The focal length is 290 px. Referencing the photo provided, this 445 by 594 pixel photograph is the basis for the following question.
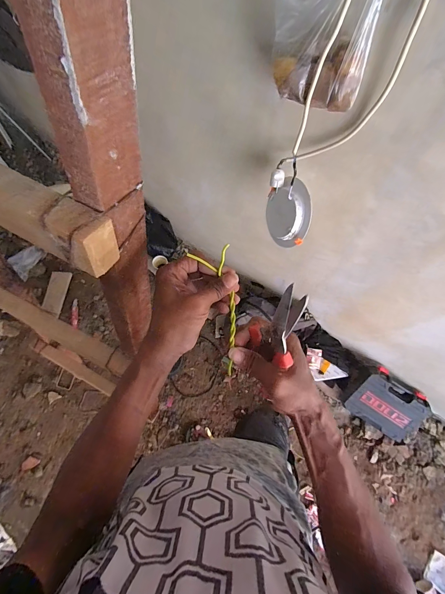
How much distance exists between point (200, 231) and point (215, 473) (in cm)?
106.3

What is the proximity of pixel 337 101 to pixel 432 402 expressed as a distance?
1.169 m

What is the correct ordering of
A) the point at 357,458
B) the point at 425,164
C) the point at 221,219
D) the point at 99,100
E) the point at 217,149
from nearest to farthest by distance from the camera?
the point at 99,100 → the point at 425,164 → the point at 217,149 → the point at 221,219 → the point at 357,458

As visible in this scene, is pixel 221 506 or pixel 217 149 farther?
pixel 217 149

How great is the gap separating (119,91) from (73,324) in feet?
4.617

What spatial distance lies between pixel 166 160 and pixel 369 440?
4.735 feet

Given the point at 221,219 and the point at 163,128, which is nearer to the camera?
the point at 163,128

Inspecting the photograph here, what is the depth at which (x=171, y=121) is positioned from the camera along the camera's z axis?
36.77 inches

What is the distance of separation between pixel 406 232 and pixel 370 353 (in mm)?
665

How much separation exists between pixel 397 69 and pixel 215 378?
121.8 cm

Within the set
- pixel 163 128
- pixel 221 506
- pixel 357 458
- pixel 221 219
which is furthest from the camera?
pixel 357 458

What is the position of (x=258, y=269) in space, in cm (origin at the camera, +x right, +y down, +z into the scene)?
(15.5, -11.8, 123.2)

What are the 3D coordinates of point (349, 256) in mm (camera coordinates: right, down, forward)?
(360, -115, 815)

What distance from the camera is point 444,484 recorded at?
122.2 centimetres

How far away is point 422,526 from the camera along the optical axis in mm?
1175

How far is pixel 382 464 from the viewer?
1240 mm

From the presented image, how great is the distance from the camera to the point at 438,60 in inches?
16.78

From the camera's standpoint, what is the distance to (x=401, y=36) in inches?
17.09

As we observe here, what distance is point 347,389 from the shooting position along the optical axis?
48.77 inches

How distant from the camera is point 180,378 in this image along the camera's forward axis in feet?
4.432

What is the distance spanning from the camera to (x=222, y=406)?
1.331 m

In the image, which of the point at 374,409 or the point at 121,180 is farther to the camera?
the point at 374,409

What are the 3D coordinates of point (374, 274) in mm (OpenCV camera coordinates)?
(432, -65, 817)
